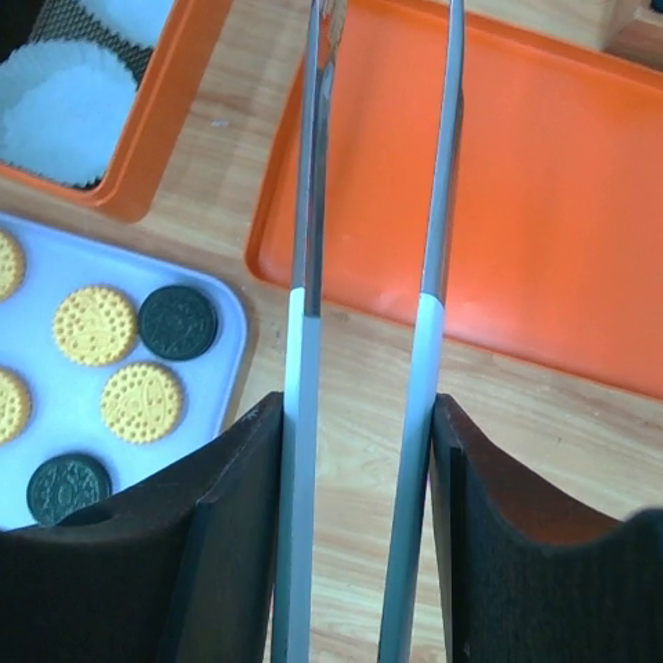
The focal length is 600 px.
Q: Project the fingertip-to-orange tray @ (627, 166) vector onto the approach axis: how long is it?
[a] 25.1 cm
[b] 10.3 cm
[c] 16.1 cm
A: [a] 25.1 cm
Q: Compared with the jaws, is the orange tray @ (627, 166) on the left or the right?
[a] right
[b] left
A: [a] right
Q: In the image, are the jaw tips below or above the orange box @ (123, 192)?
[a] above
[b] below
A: [b] below
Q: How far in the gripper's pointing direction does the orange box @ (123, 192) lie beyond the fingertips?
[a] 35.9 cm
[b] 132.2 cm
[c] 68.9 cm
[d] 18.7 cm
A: [d] 18.7 cm
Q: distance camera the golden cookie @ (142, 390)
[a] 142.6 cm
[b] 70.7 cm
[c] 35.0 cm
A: [c] 35.0 cm
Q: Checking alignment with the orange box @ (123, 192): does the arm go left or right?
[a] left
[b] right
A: [a] left
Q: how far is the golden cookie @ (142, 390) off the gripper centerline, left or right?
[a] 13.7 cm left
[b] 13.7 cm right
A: [a] 13.7 cm left
